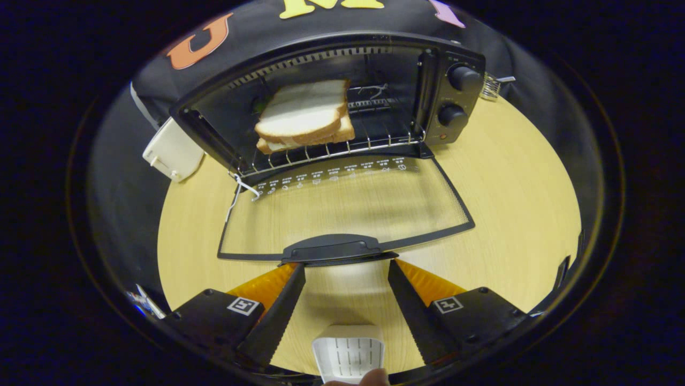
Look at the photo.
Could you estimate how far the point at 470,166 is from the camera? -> 187 mm
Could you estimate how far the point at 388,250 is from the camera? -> 146 mm
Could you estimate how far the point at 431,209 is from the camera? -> 167 mm
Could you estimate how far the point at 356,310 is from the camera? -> 130 mm
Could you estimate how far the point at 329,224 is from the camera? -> 175 mm
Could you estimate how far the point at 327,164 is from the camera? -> 226 mm
